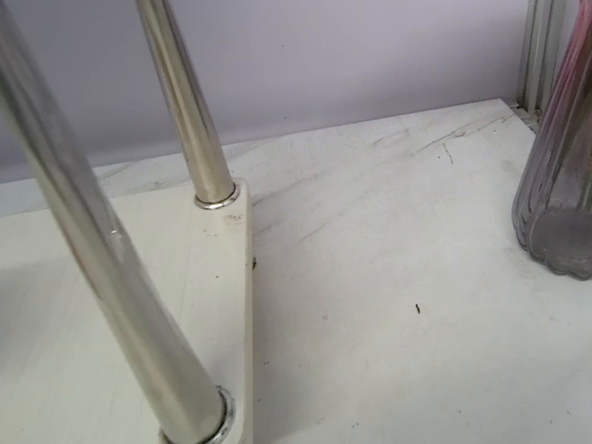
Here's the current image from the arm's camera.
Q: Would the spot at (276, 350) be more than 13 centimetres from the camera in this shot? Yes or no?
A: Yes.
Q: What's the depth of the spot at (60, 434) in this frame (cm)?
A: It's 23.0 centimetres away.
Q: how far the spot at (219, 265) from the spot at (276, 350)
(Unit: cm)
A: Around 6.9 centimetres, point to point.
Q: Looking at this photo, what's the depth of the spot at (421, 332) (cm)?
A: Maybe 30.1 centimetres.
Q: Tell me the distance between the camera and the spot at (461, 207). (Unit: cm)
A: Depth: 38.8 centimetres.
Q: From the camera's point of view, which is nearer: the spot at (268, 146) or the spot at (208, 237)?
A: Going with the spot at (208, 237).
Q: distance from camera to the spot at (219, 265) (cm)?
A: Around 28.9 centimetres.
